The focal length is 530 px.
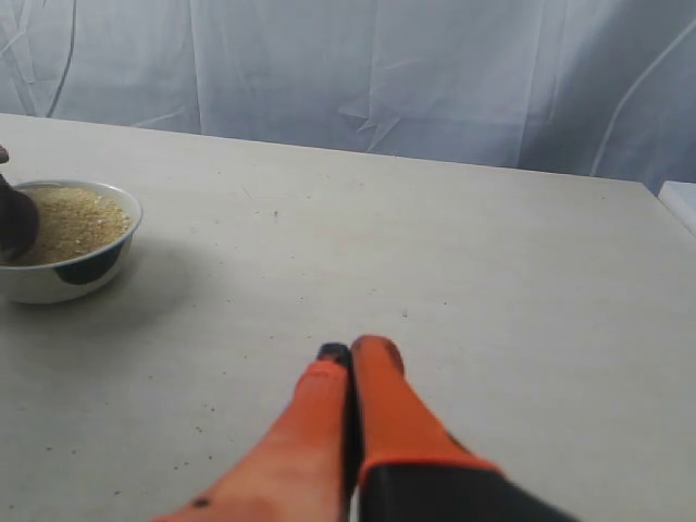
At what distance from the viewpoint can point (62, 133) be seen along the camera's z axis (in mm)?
616

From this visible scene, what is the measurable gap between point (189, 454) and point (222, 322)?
103mm

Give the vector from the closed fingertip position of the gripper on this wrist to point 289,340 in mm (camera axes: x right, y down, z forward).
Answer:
(-41, 37, 253)

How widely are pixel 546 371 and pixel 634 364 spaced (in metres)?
0.075

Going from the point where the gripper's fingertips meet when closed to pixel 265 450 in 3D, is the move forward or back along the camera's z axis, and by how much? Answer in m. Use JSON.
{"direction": "back", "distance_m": 0.043}

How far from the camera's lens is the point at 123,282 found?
40.2 cm

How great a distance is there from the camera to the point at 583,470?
32.5 centimetres

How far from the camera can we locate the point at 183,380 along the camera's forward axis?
0.333 metres

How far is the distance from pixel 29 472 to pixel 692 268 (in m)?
0.561

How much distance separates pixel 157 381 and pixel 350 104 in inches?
19.29

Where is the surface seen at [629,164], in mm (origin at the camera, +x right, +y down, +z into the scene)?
(396, -105, 758)

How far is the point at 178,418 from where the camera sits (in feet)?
1.021

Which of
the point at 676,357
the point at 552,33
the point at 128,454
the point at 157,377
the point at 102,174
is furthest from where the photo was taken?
the point at 552,33

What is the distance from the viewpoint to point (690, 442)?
354 millimetres

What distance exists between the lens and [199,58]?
699mm

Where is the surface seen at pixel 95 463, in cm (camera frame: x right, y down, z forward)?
(-13.1, 11.7, 28.1)

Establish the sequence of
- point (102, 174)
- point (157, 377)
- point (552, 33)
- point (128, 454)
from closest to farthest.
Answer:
1. point (128, 454)
2. point (157, 377)
3. point (102, 174)
4. point (552, 33)

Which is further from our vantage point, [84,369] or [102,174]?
[102,174]

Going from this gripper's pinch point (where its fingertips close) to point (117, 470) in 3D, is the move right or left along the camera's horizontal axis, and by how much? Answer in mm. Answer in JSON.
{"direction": "left", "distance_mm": 120}

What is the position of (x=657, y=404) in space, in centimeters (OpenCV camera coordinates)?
(21.6, 11.4, 37.6)

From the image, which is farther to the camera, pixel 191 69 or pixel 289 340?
pixel 191 69

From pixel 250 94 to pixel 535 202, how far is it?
15.47 inches

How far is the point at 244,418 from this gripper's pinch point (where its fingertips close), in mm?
218

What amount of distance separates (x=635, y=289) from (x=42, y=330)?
1.552ft

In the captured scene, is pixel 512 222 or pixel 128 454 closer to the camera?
pixel 128 454

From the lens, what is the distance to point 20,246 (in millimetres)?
352

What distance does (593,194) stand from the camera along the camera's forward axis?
636 mm
